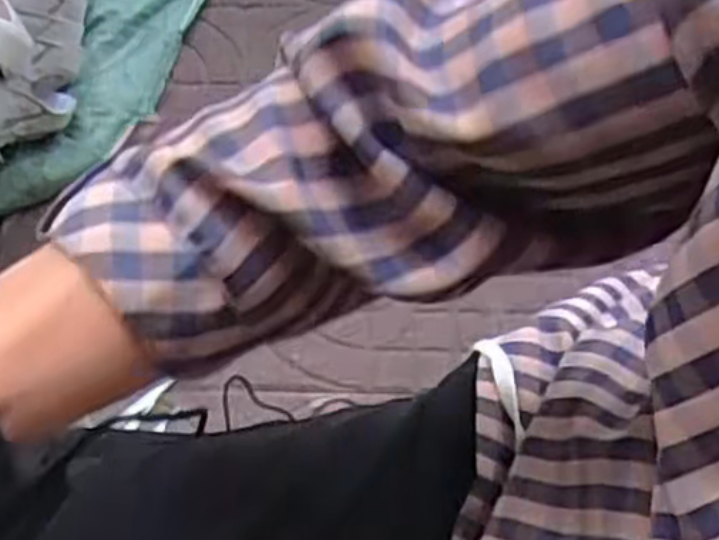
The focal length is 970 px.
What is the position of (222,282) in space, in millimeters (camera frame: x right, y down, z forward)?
(-39, 3, 269)

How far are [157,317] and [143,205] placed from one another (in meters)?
0.03

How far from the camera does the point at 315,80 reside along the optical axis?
27.5cm

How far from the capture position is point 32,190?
92.6cm

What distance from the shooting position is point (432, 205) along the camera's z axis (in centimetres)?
27.5

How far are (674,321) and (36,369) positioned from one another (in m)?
0.16

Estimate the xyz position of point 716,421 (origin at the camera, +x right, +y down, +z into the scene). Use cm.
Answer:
(8.9, 3.7, 26.1)

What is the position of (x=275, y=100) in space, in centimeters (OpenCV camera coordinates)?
(-2.5, -5.0, 28.1)

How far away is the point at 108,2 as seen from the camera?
106.3 centimetres

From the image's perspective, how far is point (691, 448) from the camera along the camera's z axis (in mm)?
269

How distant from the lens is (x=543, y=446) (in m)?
0.39

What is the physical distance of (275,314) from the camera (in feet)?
0.96

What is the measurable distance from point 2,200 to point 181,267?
2.404 ft

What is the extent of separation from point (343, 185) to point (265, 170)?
0.090 feet

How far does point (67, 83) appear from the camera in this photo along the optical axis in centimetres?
97.6

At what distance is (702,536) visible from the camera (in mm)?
277

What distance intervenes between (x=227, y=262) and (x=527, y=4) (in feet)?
0.34

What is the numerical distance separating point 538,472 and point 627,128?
0.18 metres
